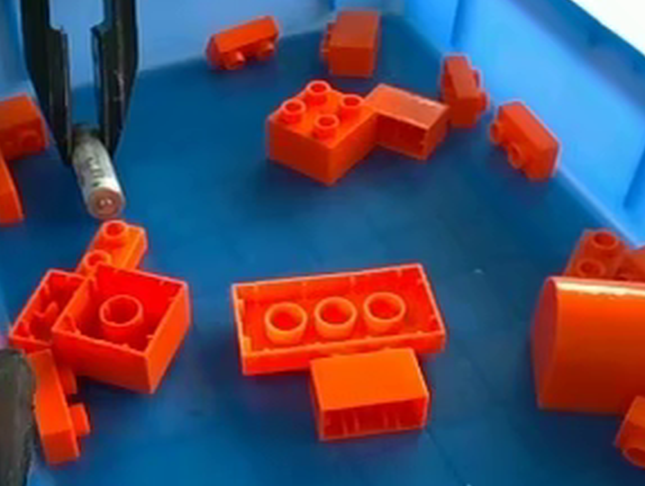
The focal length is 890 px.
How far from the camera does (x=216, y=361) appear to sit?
0.267m

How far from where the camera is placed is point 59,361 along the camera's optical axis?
9.82 inches

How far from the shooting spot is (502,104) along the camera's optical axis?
0.364m

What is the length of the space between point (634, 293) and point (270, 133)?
5.70 inches

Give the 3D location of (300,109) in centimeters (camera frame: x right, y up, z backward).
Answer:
(-0.9, 4.9, -32.9)

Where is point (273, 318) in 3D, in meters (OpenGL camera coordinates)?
(-0.015, -0.023, -0.269)

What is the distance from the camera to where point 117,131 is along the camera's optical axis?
31.8cm

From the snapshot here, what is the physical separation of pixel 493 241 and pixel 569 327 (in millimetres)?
69

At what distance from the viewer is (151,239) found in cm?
30.5

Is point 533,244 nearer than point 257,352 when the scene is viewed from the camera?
No

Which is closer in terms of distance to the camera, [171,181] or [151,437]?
[151,437]

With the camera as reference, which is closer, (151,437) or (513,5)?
(151,437)

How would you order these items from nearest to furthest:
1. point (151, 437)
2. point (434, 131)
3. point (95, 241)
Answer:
point (151, 437)
point (95, 241)
point (434, 131)

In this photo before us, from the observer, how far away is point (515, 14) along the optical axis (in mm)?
344

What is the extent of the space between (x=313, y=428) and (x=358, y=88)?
17.3 centimetres

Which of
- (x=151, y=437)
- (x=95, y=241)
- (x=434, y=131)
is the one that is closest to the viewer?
(x=151, y=437)

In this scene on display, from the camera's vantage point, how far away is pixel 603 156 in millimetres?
318

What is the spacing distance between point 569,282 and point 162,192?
0.489ft

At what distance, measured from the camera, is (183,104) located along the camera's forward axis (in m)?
0.364

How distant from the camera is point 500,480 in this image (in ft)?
0.795

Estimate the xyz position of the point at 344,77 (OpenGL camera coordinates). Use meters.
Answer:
(0.009, 0.070, -0.383)

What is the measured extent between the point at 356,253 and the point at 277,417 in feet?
0.240

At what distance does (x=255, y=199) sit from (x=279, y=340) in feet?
0.251
